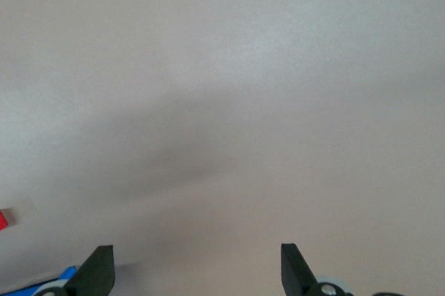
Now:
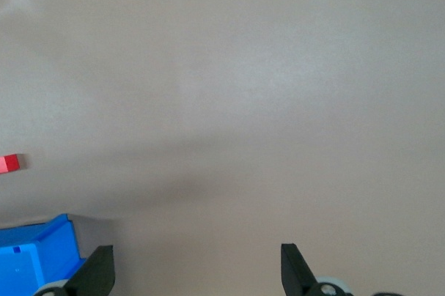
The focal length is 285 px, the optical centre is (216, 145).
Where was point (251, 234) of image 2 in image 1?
hidden
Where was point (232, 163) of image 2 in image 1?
[257, 181]
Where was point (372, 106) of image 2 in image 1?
[422, 87]
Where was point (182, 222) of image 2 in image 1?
[210, 255]
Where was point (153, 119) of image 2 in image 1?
[155, 145]
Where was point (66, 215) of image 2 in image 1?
[74, 267]
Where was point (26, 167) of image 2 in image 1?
[15, 222]
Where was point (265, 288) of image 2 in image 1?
out of view
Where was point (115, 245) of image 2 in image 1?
[137, 291]
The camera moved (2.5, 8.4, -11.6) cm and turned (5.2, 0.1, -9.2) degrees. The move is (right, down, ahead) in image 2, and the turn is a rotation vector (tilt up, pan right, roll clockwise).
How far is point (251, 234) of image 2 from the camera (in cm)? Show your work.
Same point in image 1: hidden, so can't triangulate
Estimated depth: about 64.5 cm
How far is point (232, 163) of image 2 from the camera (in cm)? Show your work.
Same point in image 1: (257, 181)
Lens distortion: small
Without the rotation = (257, 181) rotated by (-5.2, -0.1, 9.2) degrees = (249, 214)
Shift in y = 214 - 163 = 51 px
Pixels from centre = 214 - 145 = 69 px
Depth = (focal length * move down - pixels from centre * move ahead) / shift = (285 * 8.4 - 69 * (-11.6)) / 51 = (2394 - (-800.4)) / 51 = 3194.4 / 51 = 62.6 cm
